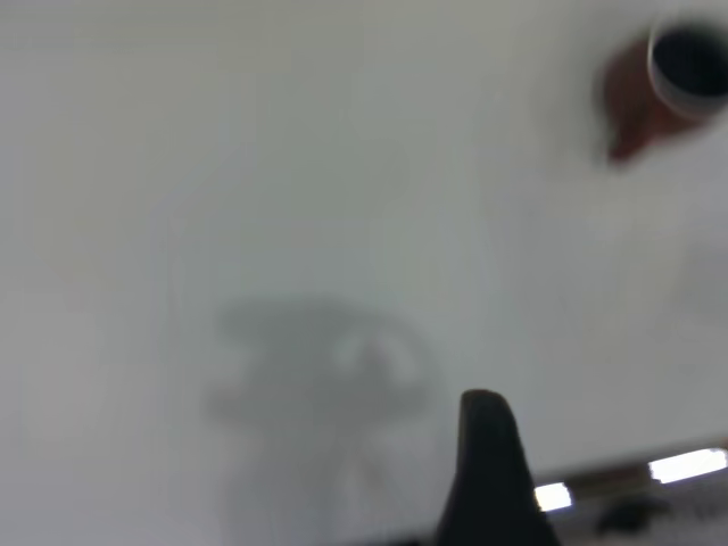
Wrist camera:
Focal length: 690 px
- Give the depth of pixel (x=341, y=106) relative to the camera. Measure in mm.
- About 580 millimeters
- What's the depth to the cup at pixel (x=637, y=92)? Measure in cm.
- About 51.0 centimeters
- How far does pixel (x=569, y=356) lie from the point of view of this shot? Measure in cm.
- About 57.1 centimeters
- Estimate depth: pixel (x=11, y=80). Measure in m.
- About 0.576 meters
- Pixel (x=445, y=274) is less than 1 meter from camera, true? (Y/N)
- Y
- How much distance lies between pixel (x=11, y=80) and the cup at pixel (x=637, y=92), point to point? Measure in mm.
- About 492 millimeters
